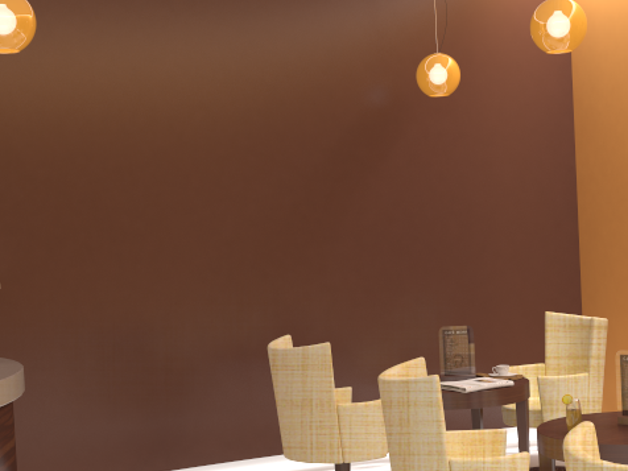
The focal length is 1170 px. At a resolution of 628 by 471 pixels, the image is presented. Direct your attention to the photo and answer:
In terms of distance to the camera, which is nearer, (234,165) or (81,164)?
(81,164)

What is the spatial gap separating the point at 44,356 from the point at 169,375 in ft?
2.79

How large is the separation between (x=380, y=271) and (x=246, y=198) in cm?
112

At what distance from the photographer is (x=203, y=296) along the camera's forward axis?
783 centimetres

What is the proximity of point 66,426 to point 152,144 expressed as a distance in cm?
188

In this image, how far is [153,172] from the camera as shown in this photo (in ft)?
25.3

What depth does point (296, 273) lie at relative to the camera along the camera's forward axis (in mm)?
8112

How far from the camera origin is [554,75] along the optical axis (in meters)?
8.75

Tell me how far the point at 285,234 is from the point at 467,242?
140 cm

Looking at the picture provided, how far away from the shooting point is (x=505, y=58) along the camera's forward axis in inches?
340

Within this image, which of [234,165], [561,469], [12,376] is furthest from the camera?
[234,165]

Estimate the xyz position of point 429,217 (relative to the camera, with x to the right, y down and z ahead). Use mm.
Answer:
(838, -133, 8458)

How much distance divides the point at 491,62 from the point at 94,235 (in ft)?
10.5

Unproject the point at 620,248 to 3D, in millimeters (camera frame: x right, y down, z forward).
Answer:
(2170, 93, 8178)

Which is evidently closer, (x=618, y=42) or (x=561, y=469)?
(x=561, y=469)

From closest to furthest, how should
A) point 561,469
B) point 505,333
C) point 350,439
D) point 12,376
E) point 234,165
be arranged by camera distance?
point 12,376 → point 350,439 → point 561,469 → point 234,165 → point 505,333

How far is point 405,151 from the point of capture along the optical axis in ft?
27.6

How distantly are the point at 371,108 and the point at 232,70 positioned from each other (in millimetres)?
1044

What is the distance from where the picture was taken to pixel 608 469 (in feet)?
9.33

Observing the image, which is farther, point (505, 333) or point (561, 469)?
point (505, 333)

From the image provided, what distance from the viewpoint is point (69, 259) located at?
7390 millimetres

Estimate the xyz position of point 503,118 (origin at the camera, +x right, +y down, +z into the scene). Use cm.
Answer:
(140, -87, 863)

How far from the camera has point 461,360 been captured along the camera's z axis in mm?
6959
